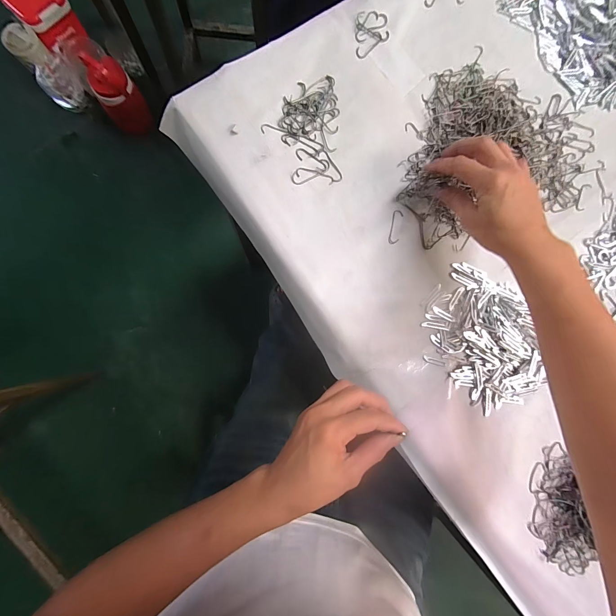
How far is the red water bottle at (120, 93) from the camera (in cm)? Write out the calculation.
Edges: (83, 52), (140, 134)
True size ≈ 32.6 cm
Size in pixels = √((140 - 83)² + (134 - 52)²) = 100 px
Focal length ≈ 310 px
Depth = focal length × true size / size in pixels = 310 × 32.6 / 100 = 101.1 cm
